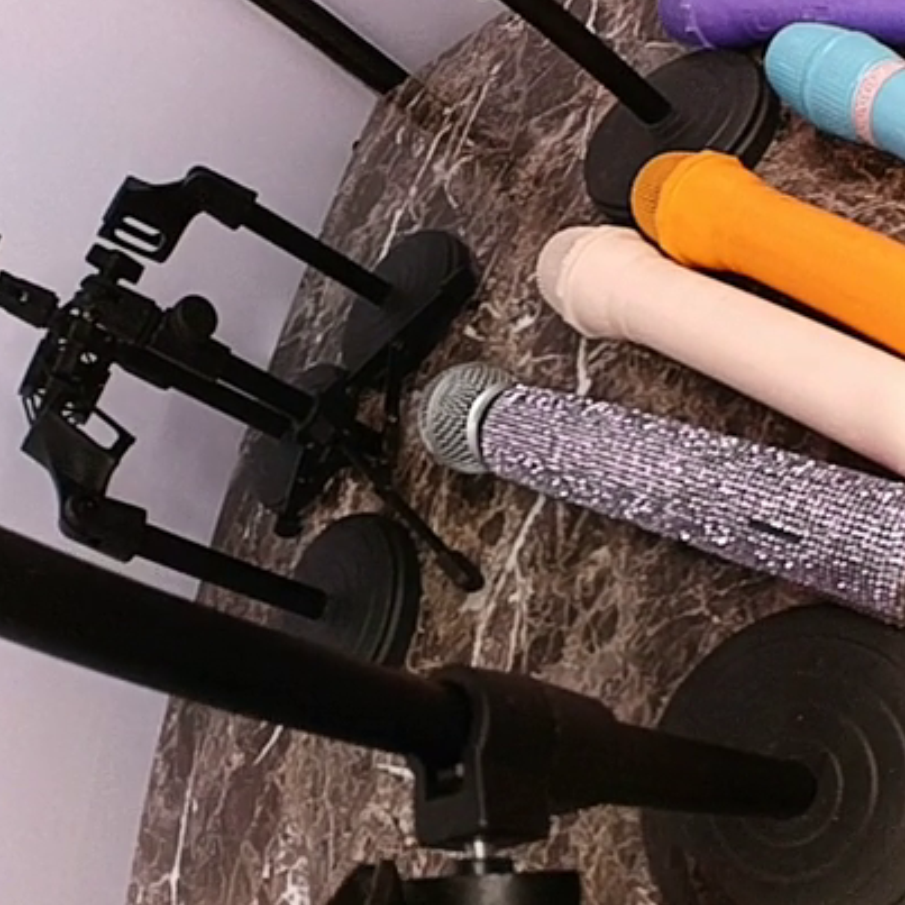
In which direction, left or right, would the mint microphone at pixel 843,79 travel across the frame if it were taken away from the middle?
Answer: Right
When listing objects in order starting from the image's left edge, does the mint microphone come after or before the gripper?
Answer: After
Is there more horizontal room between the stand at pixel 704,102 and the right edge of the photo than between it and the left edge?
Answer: No
